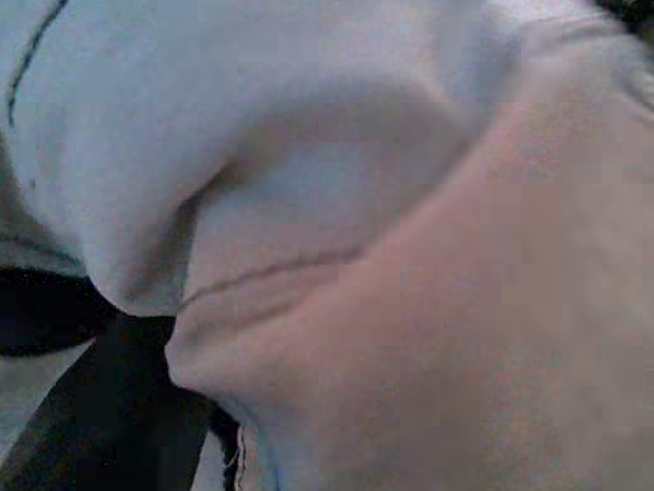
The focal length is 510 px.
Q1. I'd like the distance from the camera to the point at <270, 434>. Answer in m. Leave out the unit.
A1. 0.060

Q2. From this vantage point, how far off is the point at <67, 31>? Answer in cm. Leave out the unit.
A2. 6.0

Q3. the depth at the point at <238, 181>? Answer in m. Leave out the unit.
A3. 0.058

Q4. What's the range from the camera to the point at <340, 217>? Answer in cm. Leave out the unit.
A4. 5.7

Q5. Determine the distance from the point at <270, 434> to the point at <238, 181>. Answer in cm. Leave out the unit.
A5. 3.0

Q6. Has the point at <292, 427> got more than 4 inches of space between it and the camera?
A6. No

